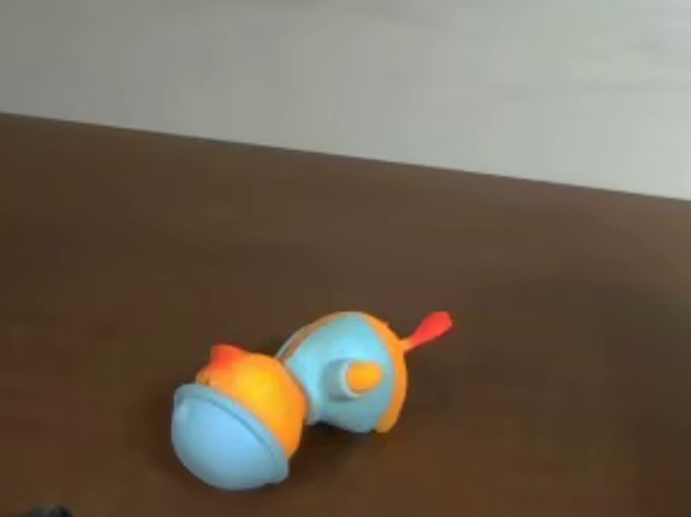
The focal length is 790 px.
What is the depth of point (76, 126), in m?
0.62
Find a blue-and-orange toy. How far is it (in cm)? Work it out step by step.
Location: (332, 382)
Endpoints: (173, 434), (406, 370)
Size in pixels = √((406 - 173)² + (434 - 370)²) = 242 px
Actual size ≈ 9.8 cm
Distance from the camera = focal length · actual size / size in pixels = 790 · 9.8 / 242 = 32.0 cm
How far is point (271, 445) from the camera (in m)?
0.30
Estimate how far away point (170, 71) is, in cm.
61.0
